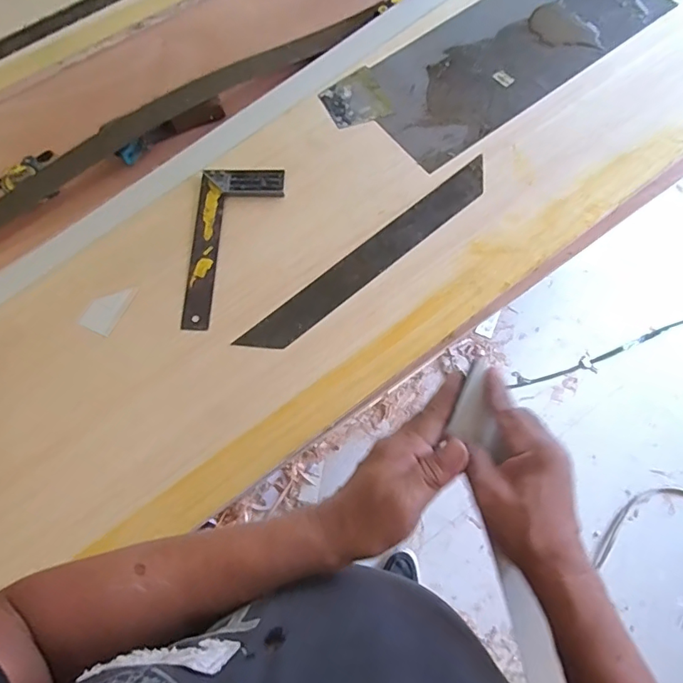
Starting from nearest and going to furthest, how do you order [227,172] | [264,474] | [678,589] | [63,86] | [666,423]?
[264,474] → [227,172] → [63,86] → [678,589] → [666,423]

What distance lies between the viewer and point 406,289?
672mm

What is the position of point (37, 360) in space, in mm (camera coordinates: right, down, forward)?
(-413, 26, 659)

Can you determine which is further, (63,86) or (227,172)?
(63,86)

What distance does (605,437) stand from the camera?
53.50 inches

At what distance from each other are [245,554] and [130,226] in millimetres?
554

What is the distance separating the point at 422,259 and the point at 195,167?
1.214 feet

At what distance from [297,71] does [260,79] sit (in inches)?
2.44

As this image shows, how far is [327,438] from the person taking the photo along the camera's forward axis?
62.4 cm

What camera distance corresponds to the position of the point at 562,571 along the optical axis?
0.32 meters

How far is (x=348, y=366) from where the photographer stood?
2.111ft

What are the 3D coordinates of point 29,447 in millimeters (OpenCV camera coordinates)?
(-396, 135, 617)

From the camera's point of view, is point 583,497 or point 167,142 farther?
point 583,497

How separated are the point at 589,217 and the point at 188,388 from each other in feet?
2.00

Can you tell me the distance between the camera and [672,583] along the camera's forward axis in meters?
1.24

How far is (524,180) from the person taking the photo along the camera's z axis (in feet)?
2.38

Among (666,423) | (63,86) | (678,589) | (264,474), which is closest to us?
(264,474)

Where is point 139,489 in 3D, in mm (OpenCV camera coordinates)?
(-248, 181, 597)

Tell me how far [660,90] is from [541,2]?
0.853ft

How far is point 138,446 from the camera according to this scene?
0.61m

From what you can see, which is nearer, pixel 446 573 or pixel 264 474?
pixel 264 474

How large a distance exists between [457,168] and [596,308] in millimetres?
971

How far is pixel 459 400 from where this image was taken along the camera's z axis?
0.39 meters
